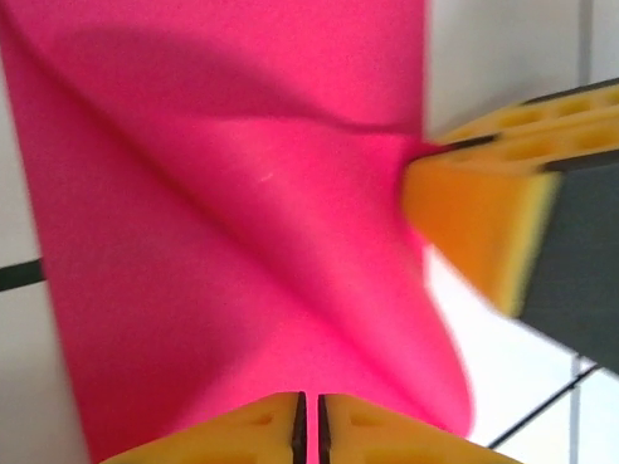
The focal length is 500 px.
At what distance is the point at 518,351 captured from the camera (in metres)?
0.18

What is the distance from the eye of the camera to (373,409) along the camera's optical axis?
8.2cm

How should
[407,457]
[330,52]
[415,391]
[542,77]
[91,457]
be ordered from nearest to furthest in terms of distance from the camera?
1. [407,457]
2. [91,457]
3. [330,52]
4. [415,391]
5. [542,77]

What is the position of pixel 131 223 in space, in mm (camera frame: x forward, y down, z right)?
(91, -2, -33)

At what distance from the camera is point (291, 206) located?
103 mm

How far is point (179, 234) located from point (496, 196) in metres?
0.06

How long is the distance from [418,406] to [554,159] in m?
0.08

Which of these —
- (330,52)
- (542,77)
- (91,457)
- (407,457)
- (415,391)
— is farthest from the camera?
(542,77)

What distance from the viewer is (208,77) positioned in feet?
0.32

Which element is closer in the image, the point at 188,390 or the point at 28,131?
the point at 28,131

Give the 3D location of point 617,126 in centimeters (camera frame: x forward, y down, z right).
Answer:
(10.3, -2.2, 6.4)

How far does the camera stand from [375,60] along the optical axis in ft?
0.39

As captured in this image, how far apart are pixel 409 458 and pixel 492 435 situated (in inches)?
4.78

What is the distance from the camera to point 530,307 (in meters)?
0.11

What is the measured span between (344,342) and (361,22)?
0.254 ft

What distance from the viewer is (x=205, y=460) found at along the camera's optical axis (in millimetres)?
71

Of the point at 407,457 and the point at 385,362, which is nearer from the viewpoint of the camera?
the point at 407,457

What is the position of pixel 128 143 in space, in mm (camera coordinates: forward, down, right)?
(89, -16, -32)

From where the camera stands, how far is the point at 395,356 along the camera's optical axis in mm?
125

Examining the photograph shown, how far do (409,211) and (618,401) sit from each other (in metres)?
0.19

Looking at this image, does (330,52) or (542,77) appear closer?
(330,52)

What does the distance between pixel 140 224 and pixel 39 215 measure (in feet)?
0.06

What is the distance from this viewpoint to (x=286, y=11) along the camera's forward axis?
104 mm
